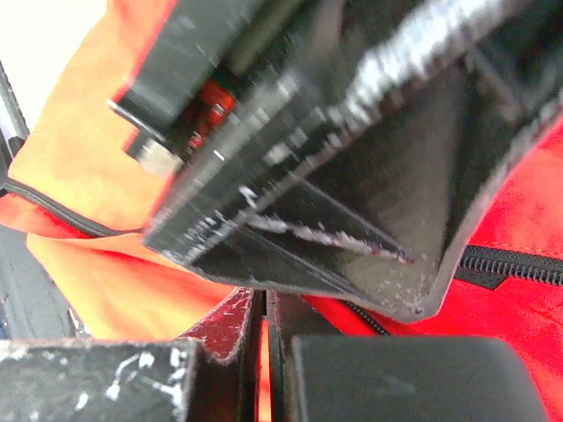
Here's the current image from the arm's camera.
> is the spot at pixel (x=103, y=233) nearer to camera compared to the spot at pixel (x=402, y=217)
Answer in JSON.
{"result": false}
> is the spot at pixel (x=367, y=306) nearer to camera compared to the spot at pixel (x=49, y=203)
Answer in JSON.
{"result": true}
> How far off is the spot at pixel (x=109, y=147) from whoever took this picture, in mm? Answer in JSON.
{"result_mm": 271}
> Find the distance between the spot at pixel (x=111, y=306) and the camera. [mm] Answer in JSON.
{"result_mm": 240}
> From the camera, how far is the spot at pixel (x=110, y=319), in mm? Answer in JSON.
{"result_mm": 236}
